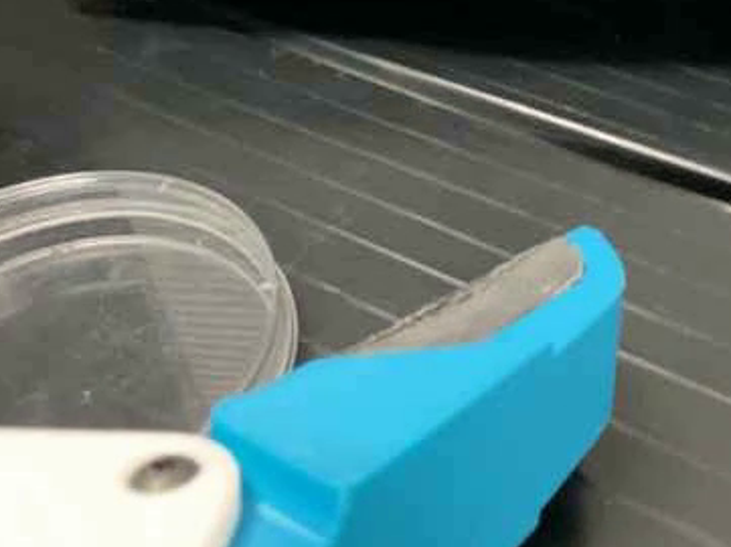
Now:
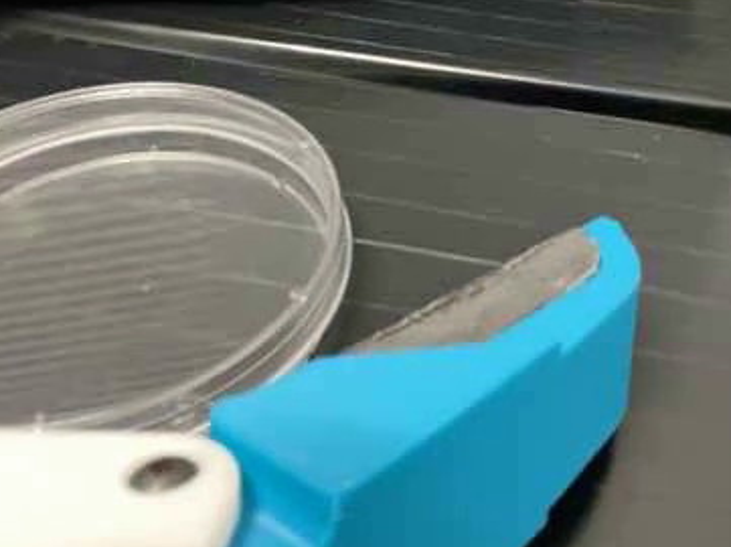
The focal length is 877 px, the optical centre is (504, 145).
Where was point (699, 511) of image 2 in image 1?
out of view
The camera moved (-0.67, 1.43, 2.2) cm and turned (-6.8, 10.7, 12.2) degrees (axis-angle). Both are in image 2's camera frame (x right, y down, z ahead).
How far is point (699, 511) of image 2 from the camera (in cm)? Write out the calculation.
Match in image 1: out of view, so can't triangulate
Depth by eye ≈ 13.3 cm
